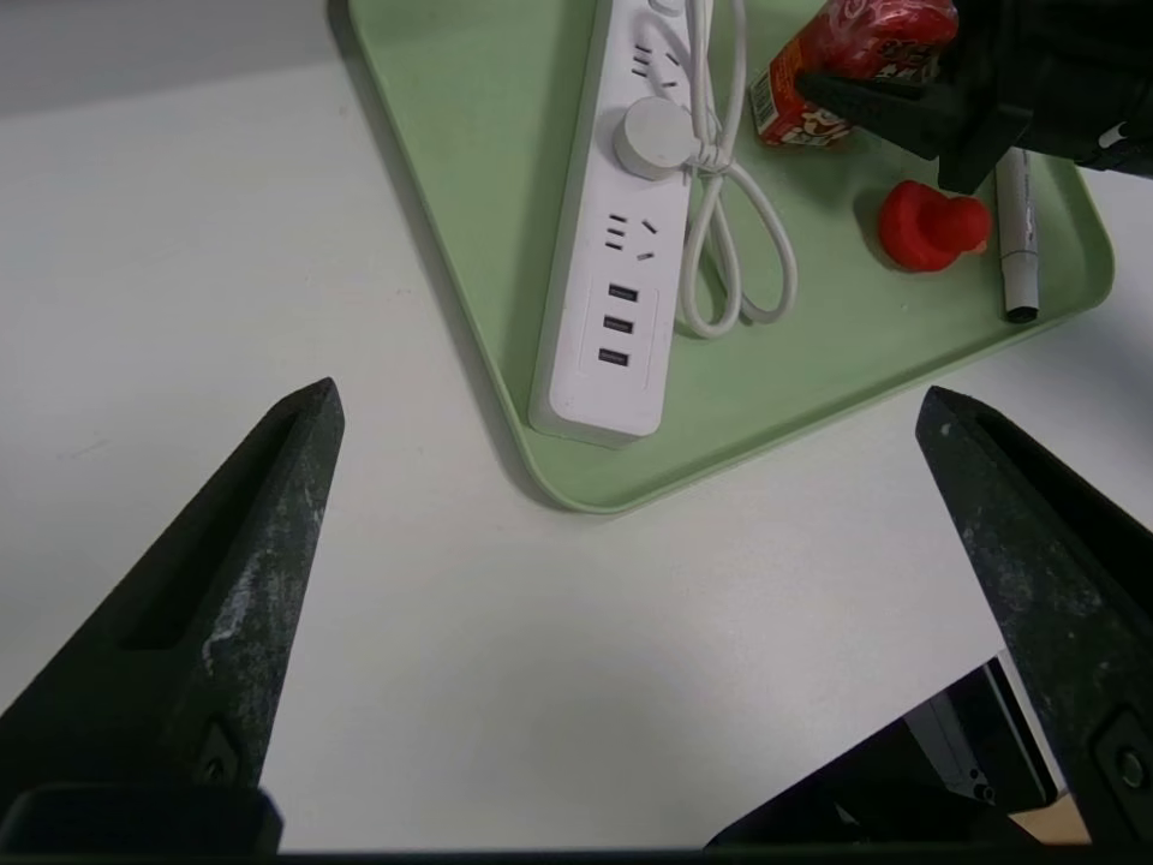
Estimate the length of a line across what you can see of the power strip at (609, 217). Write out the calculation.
Real span ≈ 5.3 cm
Opposite edges: (562, 211), (685, 229)
Apparent span = √((685 − 562)² + (229 − 211)²) = 124 px
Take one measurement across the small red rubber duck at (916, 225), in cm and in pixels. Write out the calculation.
Real span ≈ 5.2 cm
Opposite edges: (879, 215), (985, 246)
Apparent span = √((985 − 879)² + (246 − 215)²) = 110 px
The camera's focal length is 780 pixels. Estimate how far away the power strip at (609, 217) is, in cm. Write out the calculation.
Distance = focal length × real span / apparent span = 780 × 5.3 / 124 = 33.3 cm
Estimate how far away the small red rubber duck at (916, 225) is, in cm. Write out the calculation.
Distance = focal length × real span / apparent span = 780 × 5.2 / 110 = 36.9 cm
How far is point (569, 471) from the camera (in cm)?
32.9
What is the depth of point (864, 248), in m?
0.399
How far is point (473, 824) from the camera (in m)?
0.295
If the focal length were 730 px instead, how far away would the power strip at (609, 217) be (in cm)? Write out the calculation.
Distance = focal length × real span / apparent span = 730 × 5.3 / 124 = 31.2 cm
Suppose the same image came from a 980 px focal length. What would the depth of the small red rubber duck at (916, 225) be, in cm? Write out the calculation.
Distance = focal length × real span / apparent span = 980 × 5.2 / 110 = 46.3 cm
